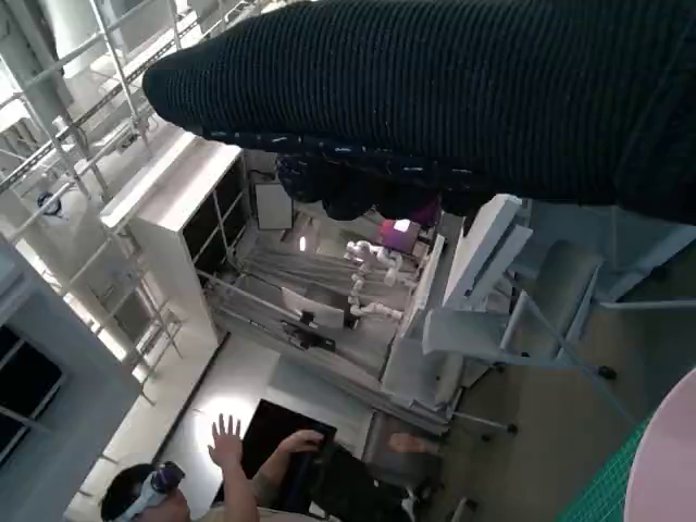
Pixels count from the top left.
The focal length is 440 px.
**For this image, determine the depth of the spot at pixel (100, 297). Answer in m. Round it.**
Roughly 3.20 m.

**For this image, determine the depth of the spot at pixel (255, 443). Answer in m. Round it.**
Roughly 3.74 m.

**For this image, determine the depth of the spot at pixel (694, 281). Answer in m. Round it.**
Roughly 1.57 m.

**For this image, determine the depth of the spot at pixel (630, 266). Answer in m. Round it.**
Roughly 1.83 m.

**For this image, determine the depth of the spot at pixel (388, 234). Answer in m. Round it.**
Roughly 3.72 m.

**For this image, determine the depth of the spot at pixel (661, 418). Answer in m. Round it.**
Roughly 0.31 m.

